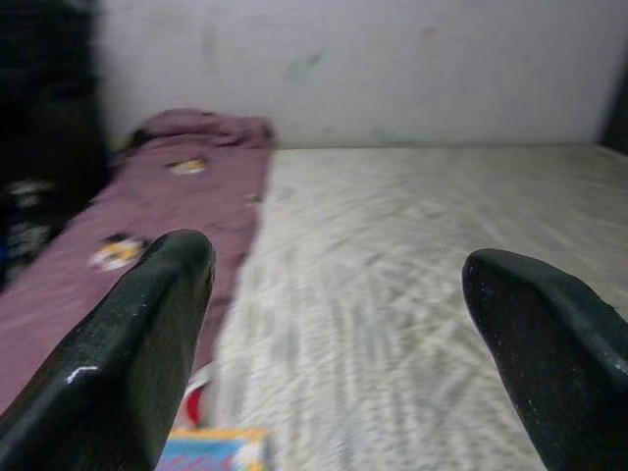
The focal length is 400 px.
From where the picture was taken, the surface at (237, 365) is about 57.9 cm away.
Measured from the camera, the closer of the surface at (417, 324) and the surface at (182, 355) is the surface at (182, 355).
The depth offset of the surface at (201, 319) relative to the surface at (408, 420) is -40.3 cm.
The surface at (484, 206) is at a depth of 103.1 cm.
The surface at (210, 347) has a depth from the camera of 58.4 cm.
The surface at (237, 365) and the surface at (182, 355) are 53.1 cm apart.
